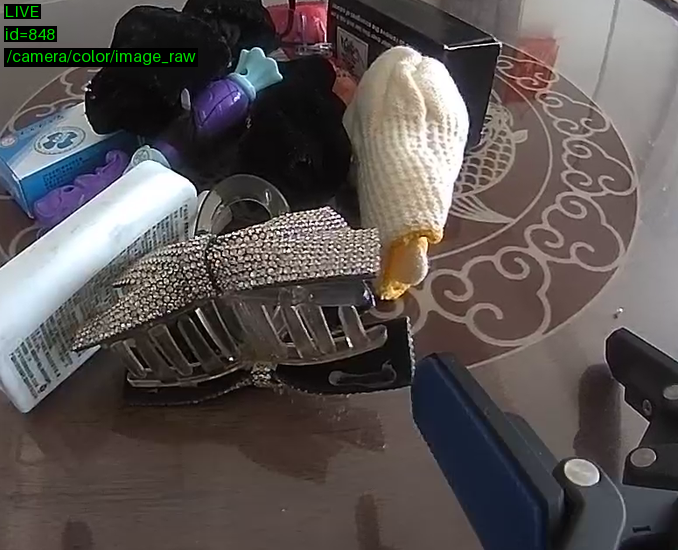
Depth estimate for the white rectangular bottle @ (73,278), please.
13.1 cm
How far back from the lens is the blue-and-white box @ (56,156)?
19.8 cm
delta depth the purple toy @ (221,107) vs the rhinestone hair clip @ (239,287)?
8.1 cm
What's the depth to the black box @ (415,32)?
22.5 cm
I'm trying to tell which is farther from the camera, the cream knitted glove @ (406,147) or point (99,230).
The cream knitted glove @ (406,147)
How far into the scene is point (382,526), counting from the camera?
13.9 cm
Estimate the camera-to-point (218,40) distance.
19.9 cm
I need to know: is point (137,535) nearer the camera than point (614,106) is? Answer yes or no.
Yes
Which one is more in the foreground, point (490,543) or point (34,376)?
Point (490,543)
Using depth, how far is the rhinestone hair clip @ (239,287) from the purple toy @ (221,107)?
11.0 cm
